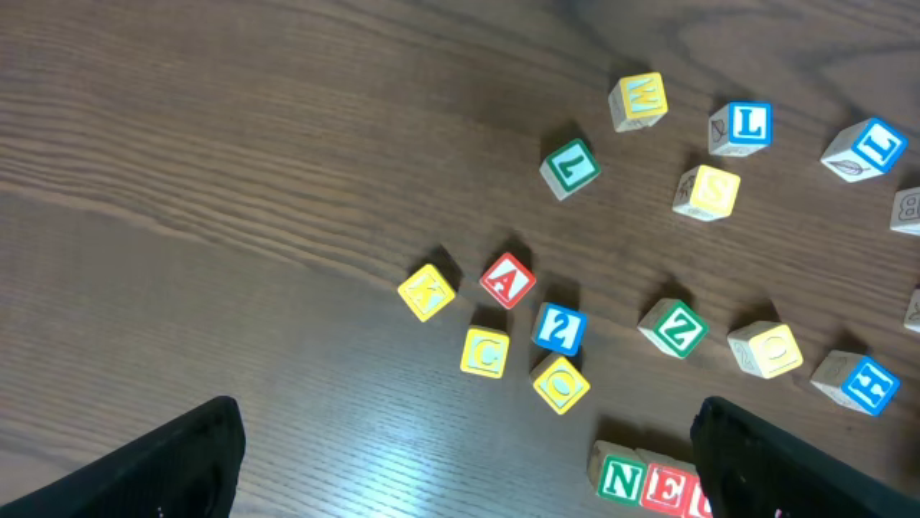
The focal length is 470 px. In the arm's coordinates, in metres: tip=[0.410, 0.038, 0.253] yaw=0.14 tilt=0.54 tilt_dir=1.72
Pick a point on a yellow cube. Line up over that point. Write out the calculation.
Yellow cube: at (426, 292)
Going straight down, the gripper lands at: (463, 333)
Error right in the image ~ -0.026 m
Error up in the image ~ 0.030 m
Image right, in the arm's axes = (cos(yaw), sin(yaw)) = (cos(0.14), sin(0.14)) = (0.990, 0.140)
Image up, in the arm's axes = (-sin(yaw), cos(yaw)) = (-0.140, 0.990)
Move = error right * image right + error up * image up = -0.026 * (0.990, 0.140) + 0.030 * (-0.140, 0.990) = (-0.030, 0.026) m
Target = tip + move = (0.410, 0.038) + (-0.030, 0.026) = (0.380, 0.064) m
Distance to move = sqrt((-0.030)**2 + 0.026**2) = 0.040 m
Lined up before the move (within 0.02 m)? 0.040 >= 0.02, so no
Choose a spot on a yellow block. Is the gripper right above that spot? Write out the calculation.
Yellow block: at (561, 386)
Going straight down, the gripper lands at: (463, 333)
Error right in the image ~ 0.068 m
Error up in the image ~ -0.033 m
Image right, in the arm's axes = (cos(yaw), sin(yaw)) = (cos(0.14), sin(0.14)) = (0.990, 0.140)
Image up, in the arm's axes = (-sin(yaw), cos(yaw)) = (-0.140, 0.990)
Move = error right * image right + error up * image up = 0.068 * (0.990, 0.140) + (-0.033) * (-0.140, 0.990) = (0.072, -0.023) m
Target = tip + move = (0.410, 0.038) + (0.072, -0.023) = (0.482, 0.015) m
Distance to move = sqrt(0.072**2 + (-0.023)**2) = 0.076 m
Lined up (within 0.02 m)? 0.076 >= 0.02, so no
